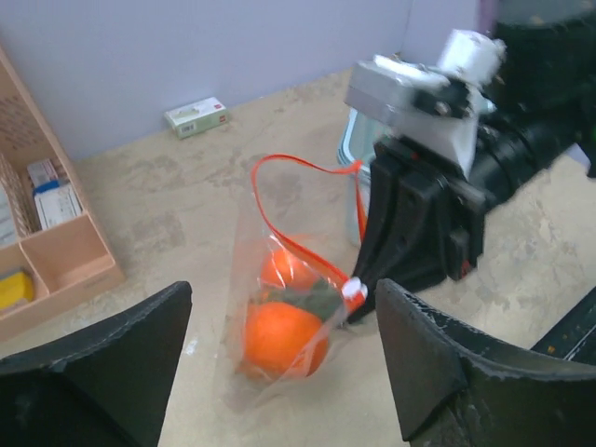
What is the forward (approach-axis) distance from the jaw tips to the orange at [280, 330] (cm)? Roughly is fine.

Around 5 centimetres forward.

